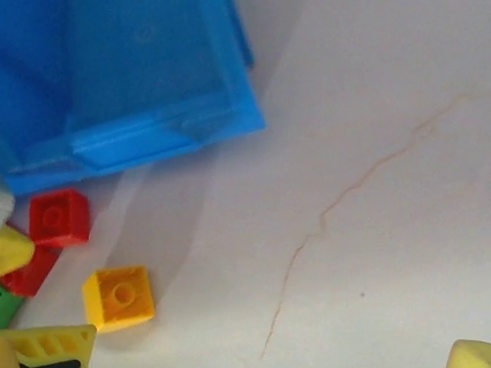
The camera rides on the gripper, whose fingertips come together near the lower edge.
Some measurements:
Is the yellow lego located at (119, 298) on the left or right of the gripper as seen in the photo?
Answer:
left
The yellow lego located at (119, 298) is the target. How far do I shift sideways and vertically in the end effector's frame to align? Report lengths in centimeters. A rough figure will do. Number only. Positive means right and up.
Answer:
[-6, -10]
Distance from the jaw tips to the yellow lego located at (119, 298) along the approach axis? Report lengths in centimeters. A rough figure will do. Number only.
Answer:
14
